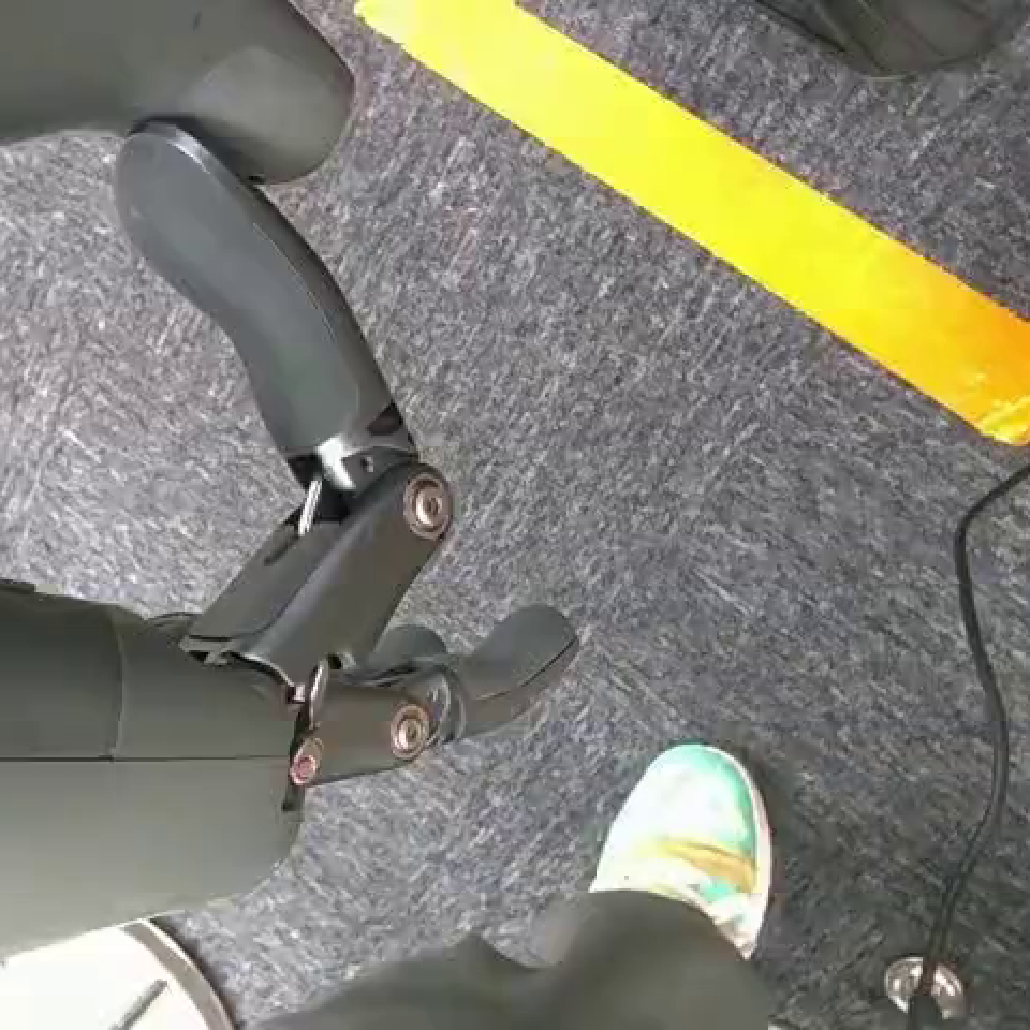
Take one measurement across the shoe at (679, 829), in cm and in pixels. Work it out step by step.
Real span ~ 10.3 cm
Endpoints: (623, 805), (771, 869)
Span in the image = sqrt((771 - 623)**2 + (869 - 805)**2) = 161 px
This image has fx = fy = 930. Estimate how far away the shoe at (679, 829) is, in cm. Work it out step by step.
Depth = focal length * real span / span in the image = 930 * 10.3 / 161 = 59.5 cm
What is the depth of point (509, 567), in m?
0.692
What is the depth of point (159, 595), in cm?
85.7
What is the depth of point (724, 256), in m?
0.572
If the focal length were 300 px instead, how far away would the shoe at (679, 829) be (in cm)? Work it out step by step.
Depth = focal length * real span / span in the image = 300 * 10.3 / 161 = 19.2 cm
